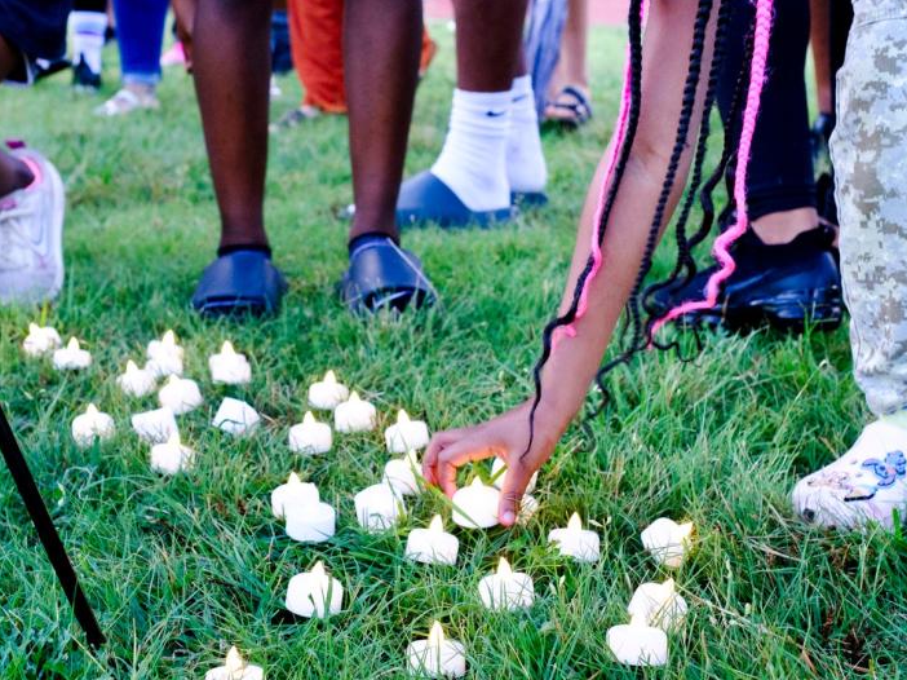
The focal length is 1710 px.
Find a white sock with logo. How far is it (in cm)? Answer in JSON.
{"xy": [477, 149], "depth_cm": 226.5}
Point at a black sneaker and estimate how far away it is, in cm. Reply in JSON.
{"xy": [768, 288], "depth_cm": 177.1}
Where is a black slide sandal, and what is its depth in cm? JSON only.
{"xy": [239, 286], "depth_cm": 184.8}
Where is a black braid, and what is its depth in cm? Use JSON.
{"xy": [615, 172], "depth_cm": 134.8}
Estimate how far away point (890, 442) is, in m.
1.42
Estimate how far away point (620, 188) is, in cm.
138.3
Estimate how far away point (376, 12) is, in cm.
188.4
